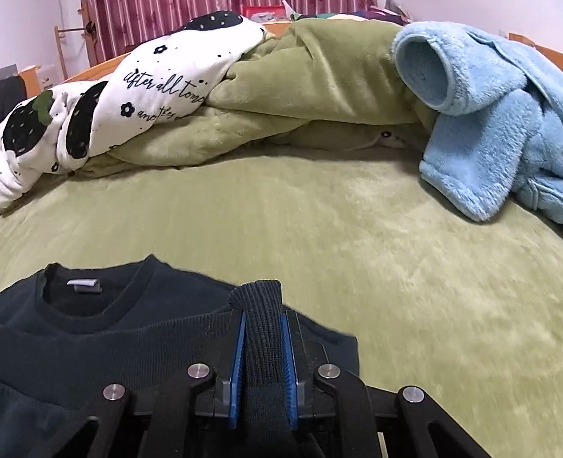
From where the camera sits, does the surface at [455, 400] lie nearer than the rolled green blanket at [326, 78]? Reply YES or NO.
YES.
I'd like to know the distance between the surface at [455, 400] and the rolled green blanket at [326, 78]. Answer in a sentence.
Measured in 3D, the distance from the surface at [455, 400] to the rolled green blanket at [326, 78] is 16.1 inches.
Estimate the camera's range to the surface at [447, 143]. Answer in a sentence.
Measured from the camera, the surface at [447, 143] is 12.3 inches away.
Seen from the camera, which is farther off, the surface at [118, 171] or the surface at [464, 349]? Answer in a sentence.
Comparing the surface at [464, 349] and the surface at [118, 171], the more distant object is the surface at [118, 171].
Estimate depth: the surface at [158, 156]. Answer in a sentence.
The surface at [158, 156] lies at roughly 17.5 inches from the camera.
